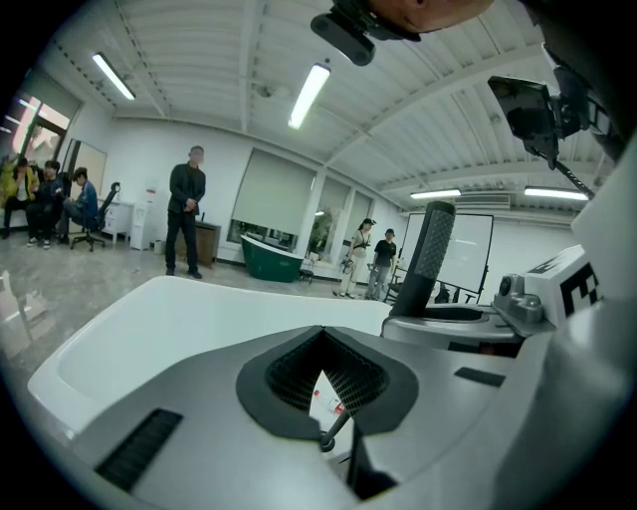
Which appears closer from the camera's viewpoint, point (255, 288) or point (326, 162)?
point (255, 288)

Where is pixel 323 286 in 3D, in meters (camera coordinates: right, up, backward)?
(0.081, -0.728, -3.256)

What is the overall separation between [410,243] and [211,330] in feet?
7.673

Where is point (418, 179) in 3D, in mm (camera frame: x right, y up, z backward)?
(2088, 1566, -2682)

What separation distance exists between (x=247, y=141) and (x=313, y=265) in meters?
3.093

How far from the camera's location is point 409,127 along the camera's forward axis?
1.562 m

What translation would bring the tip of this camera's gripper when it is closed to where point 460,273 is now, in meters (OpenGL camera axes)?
(1.560, -0.172, -1.209)

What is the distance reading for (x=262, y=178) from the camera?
2.831 meters

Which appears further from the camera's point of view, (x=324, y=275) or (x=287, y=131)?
(x=324, y=275)

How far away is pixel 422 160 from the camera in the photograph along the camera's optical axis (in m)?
2.163

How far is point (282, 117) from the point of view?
1988 millimetres

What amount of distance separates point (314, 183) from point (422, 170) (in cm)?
234.1

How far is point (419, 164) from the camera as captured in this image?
2.307 metres

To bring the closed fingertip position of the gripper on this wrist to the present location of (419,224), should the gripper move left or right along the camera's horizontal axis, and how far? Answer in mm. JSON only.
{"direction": "right", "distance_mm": 1405}

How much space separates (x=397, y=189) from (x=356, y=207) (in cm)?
112.7

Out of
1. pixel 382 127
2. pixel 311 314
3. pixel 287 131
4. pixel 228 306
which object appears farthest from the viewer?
pixel 287 131

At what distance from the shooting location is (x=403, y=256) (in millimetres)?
2029

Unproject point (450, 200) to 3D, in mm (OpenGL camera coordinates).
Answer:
(3216, 1304, -2925)

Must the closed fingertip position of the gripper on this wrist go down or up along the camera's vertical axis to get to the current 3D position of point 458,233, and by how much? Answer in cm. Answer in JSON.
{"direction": "up", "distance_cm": 28.8}

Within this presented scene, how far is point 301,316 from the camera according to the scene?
2.464ft

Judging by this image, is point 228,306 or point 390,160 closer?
point 228,306

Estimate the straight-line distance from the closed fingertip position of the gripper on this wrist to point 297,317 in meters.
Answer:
0.701

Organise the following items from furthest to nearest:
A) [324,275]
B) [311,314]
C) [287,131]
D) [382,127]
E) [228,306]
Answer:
[324,275] → [287,131] → [382,127] → [311,314] → [228,306]

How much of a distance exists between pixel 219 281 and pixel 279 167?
2.534 m

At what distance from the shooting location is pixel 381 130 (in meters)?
1.841

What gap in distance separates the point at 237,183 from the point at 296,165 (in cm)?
132.3

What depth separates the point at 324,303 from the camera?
0.825 m
